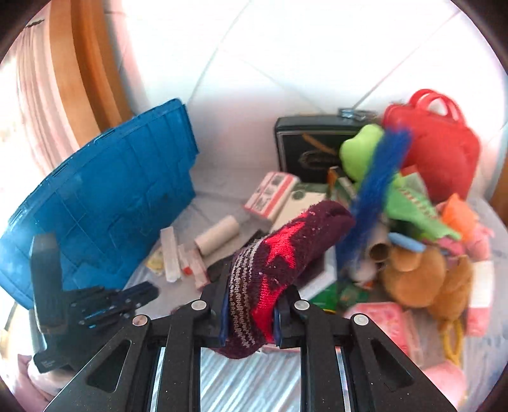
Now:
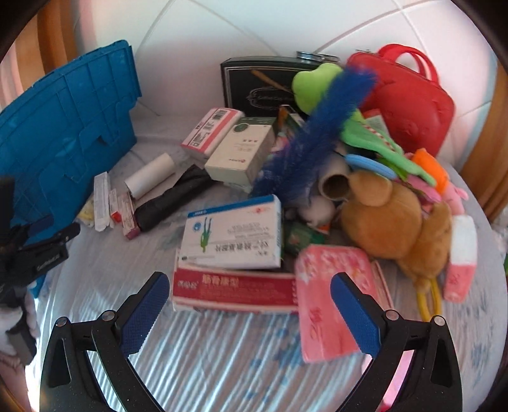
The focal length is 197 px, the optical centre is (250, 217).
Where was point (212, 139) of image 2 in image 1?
[273, 205]
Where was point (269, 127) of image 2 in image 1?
[323, 195]
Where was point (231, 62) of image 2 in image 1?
[283, 126]
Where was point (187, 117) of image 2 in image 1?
[242, 172]
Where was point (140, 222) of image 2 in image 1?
[212, 278]
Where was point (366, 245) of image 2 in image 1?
[400, 300]
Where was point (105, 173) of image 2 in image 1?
[171, 228]
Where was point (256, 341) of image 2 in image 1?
hidden
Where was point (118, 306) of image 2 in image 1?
hidden
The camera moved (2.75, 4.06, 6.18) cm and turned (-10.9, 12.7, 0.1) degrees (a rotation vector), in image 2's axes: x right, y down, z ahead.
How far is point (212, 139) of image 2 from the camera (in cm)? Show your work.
Same point in image 1: (273, 205)
Lens distortion: too large to triangulate
Depth by eye ≈ 33.3 cm
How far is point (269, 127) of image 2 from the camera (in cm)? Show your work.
Same point in image 1: (323, 195)
Lens distortion: too large to triangulate
Depth by eye ≈ 30.7 cm
